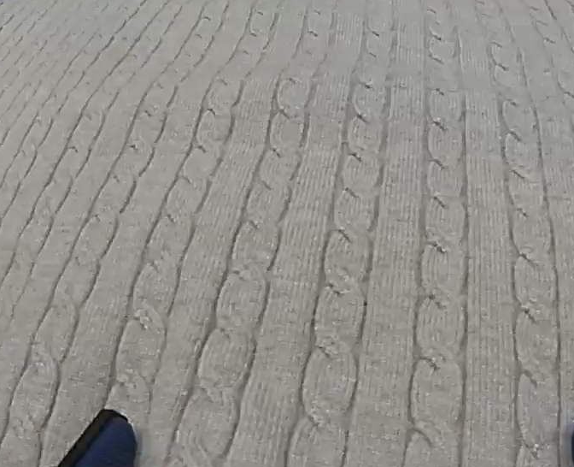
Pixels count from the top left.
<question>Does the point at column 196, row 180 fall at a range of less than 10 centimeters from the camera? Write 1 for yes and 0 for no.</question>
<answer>0</answer>
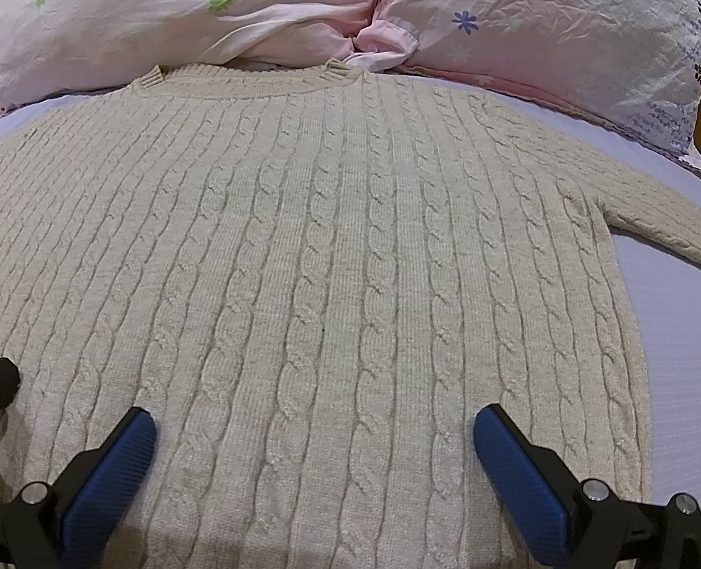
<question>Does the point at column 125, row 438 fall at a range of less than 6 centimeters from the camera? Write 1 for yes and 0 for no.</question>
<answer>0</answer>
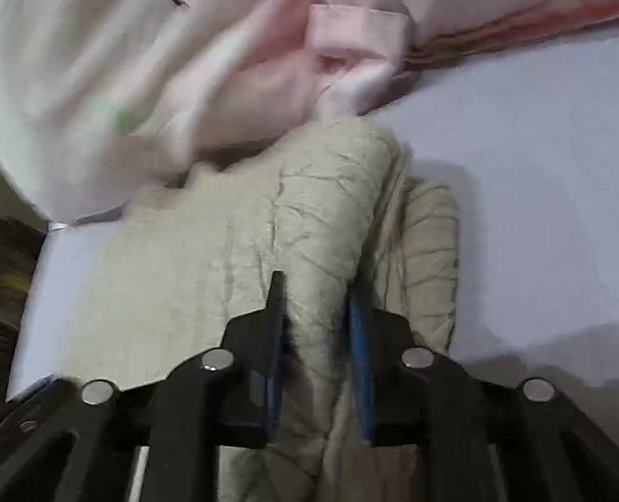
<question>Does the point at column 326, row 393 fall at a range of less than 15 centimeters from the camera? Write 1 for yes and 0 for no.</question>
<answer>1</answer>
